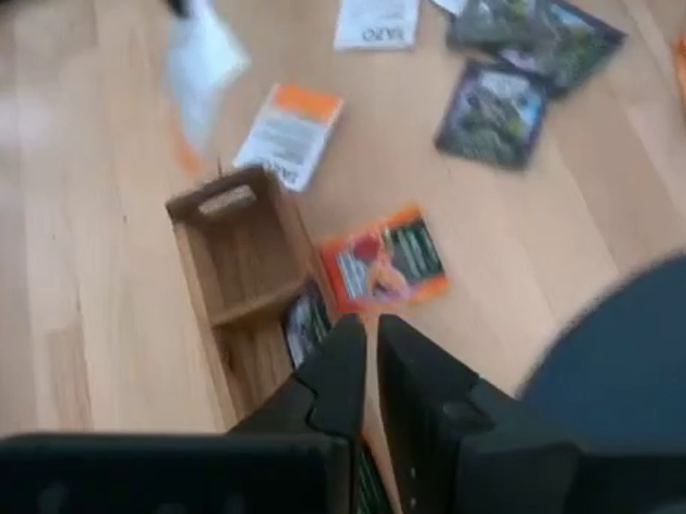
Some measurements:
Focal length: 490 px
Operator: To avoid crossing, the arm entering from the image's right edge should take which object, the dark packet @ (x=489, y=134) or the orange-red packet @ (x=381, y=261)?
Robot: the dark packet
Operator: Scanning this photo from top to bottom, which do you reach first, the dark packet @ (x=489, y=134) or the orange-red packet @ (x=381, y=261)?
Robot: the dark packet
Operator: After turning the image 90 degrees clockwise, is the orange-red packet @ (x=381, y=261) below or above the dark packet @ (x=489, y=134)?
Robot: above
